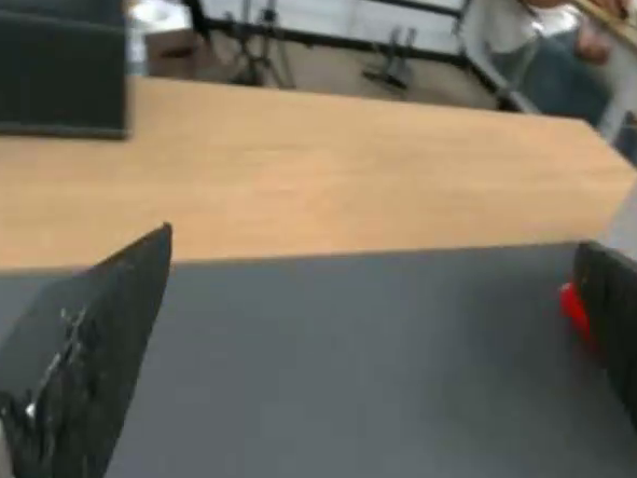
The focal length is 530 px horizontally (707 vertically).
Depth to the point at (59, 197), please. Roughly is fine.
Around 0.46 m.
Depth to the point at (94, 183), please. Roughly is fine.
Around 0.48 m.
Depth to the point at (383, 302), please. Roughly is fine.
Around 0.47 m.
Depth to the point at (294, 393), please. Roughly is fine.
Around 0.38 m.
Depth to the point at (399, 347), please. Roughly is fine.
Around 0.44 m.
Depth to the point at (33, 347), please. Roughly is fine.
Around 0.09 m.
